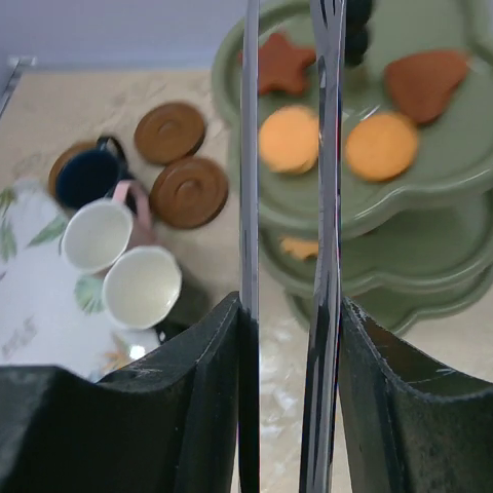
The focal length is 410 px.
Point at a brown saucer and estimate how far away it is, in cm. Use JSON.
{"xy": [169, 133], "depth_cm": 59.2}
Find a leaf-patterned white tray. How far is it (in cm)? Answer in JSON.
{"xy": [29, 310], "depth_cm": 52.9}
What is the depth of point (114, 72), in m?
0.671
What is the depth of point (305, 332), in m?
0.460
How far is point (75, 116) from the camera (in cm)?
65.1
